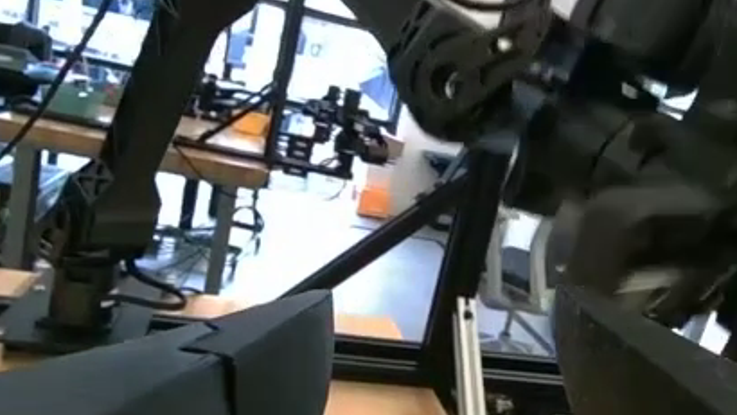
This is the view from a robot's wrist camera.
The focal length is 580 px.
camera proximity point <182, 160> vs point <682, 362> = point <682, 362>
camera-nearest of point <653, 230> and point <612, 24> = point <653, 230>
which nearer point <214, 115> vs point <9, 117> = point <9, 117>
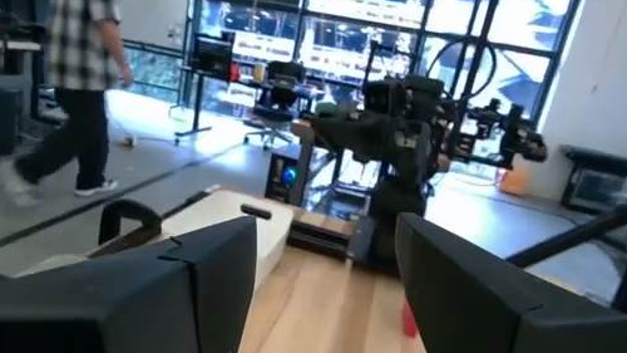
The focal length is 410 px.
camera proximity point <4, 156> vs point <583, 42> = point <4, 156>
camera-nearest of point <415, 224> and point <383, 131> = point <415, 224>
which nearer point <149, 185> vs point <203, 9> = point <149, 185>
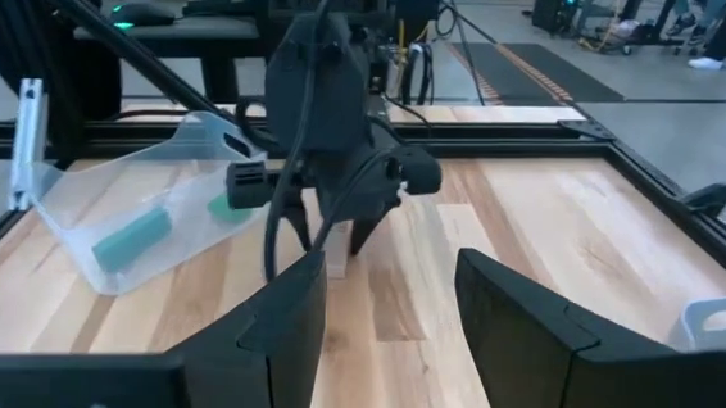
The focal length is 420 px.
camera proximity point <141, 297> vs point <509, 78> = point <141, 297>
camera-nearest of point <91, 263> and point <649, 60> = point <91, 263>
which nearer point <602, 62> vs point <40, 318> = point <40, 318>
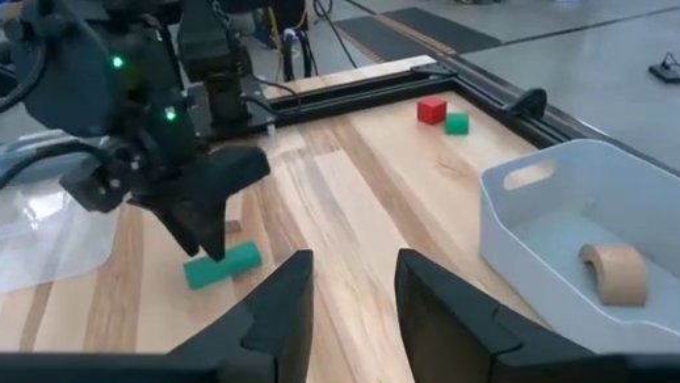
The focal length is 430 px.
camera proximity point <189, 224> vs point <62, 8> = point <62, 8>
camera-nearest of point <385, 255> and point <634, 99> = point <385, 255>
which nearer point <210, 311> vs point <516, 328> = point <516, 328>
